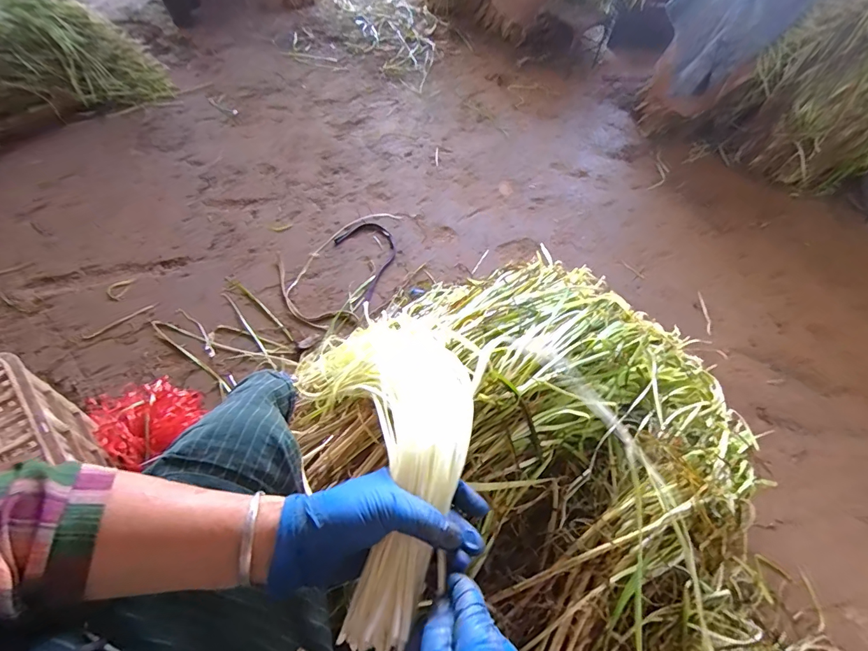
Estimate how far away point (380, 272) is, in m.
1.141
